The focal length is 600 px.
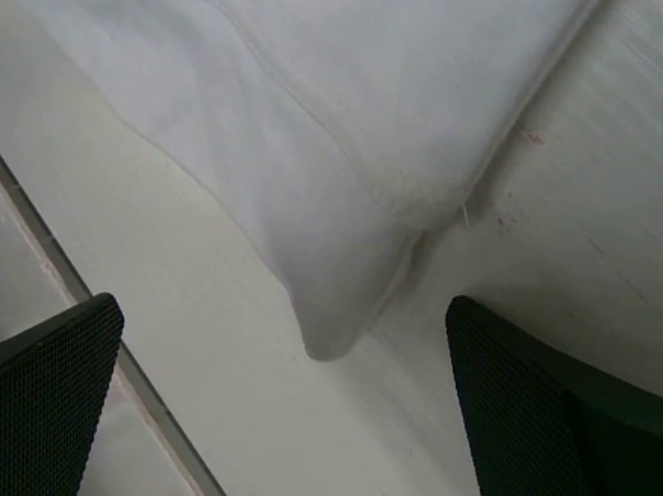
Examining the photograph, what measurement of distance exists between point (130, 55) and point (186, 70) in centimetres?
3.8

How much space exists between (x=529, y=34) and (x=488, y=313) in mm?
58

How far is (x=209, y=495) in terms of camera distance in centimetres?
36.8

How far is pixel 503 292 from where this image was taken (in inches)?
5.46

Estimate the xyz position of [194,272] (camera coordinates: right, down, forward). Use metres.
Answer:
(-0.059, 0.011, 0.255)

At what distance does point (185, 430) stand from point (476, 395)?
266 mm

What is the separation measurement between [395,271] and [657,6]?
3.39 inches

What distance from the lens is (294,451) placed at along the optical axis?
9.99 inches

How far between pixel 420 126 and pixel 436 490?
119 millimetres

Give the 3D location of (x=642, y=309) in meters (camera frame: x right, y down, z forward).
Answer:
(0.060, 0.012, 0.116)

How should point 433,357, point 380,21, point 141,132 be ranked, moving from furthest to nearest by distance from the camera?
point 141,132 → point 433,357 → point 380,21

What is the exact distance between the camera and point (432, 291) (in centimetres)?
15.6

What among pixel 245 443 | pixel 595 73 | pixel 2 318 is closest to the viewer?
pixel 595 73

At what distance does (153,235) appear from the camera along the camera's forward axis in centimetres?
27.2

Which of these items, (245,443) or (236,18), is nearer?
(236,18)

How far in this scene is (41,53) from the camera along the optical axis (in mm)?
284

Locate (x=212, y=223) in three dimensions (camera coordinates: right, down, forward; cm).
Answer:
(-4.6, -1.0, 22.6)

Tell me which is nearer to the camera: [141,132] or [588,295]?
[588,295]

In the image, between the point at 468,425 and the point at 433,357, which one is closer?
the point at 468,425

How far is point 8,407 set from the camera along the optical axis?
92mm

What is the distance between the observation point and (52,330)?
0.373 ft

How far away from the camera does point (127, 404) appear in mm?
406

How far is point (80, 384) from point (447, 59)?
0.10m
